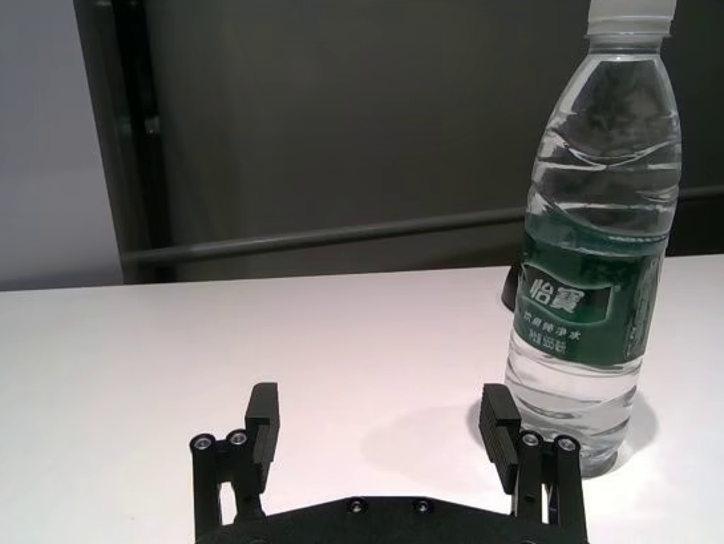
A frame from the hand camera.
<question>The point at (435,327) and the point at (331,128): how much farther off is the second one?
a) 43 cm
b) 21 cm</question>
<answer>a) 43 cm</answer>
<question>What's the range from the camera to the point at (468,124)?
a) 89 cm
b) 158 cm
c) 279 cm</question>
<answer>a) 89 cm</answer>
<question>does the point at (81,242) exceed 80 cm in distance from the camera
a) Yes
b) No</question>
<answer>b) No</answer>
